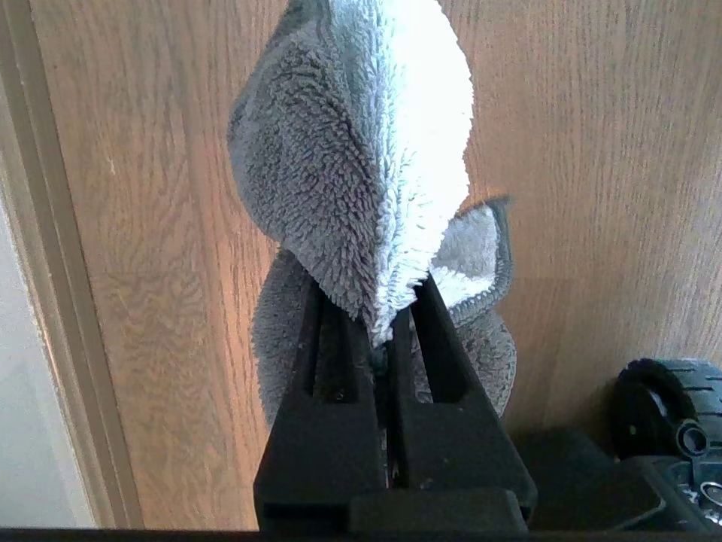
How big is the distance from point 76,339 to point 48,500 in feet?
0.516

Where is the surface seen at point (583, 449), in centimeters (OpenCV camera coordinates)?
(21.7, 17.6, 49.4)

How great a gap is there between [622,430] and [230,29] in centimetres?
53.7

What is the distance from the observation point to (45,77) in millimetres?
404

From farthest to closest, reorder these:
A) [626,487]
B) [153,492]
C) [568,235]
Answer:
[153,492] > [568,235] > [626,487]

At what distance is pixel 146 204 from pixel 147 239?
0.035 meters

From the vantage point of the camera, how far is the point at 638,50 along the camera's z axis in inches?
17.04

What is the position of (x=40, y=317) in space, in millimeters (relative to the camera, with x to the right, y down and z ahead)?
(-289, 42, 419)

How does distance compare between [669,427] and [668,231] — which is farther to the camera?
[668,231]

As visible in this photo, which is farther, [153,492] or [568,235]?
[153,492]

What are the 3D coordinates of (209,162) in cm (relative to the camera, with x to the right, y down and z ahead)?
(-14.1, -10.0, 44.6)

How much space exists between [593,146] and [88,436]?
57.4 cm

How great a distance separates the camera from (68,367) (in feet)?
1.489

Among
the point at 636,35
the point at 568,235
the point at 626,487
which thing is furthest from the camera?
the point at 568,235

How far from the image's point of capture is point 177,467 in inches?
23.23

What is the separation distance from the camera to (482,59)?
0.430 m

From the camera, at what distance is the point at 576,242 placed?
0.501m

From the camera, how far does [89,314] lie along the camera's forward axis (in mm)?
484

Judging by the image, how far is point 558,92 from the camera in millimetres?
443

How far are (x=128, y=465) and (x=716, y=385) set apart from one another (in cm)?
62.9

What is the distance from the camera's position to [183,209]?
18.17 inches

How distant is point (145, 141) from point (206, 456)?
37.8cm
